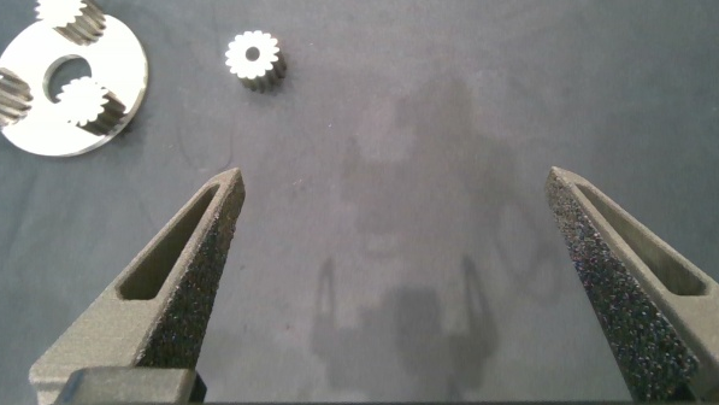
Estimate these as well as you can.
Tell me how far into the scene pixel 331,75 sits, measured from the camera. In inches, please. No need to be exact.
13 inches.
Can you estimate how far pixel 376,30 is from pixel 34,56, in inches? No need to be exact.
12 inches.
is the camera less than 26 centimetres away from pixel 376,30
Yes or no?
No.
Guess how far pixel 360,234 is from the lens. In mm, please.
303 millimetres.
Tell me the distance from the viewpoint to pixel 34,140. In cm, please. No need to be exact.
33 centimetres.
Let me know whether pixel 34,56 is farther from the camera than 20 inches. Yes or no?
No.
